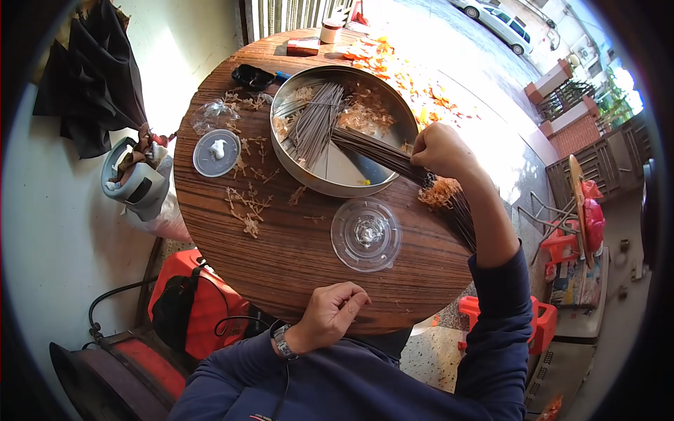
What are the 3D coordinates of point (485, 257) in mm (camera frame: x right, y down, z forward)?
(230, 62, 253)

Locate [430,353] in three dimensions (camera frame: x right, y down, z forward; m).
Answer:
(0.632, 0.869, 1.035)

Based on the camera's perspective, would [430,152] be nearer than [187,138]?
Yes

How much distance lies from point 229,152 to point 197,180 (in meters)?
0.083

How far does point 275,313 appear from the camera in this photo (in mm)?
338

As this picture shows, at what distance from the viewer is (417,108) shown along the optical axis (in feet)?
1.580

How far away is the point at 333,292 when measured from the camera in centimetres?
29.6

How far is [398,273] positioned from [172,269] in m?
0.636

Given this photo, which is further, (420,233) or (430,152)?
(420,233)

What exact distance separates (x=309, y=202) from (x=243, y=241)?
0.138 meters

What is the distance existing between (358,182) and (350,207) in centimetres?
5.5

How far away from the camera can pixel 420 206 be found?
433mm

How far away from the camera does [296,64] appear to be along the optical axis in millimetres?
449

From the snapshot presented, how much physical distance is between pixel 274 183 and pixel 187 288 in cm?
42.3

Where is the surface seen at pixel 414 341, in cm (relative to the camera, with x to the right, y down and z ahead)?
(49.9, 74.5, 104.2)

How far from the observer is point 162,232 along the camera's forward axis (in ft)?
1.798

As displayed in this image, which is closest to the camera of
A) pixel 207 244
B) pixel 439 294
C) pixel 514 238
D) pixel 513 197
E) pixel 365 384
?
pixel 514 238

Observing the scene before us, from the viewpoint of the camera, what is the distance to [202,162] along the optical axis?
0.357 meters

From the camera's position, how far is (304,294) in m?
0.356

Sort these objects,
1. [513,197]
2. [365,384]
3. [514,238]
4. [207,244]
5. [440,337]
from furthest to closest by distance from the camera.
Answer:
1. [513,197]
2. [440,337]
3. [207,244]
4. [365,384]
5. [514,238]

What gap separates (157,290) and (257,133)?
0.578m

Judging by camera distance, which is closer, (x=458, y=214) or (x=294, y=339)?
(x=294, y=339)

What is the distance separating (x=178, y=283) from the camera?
48.0 cm
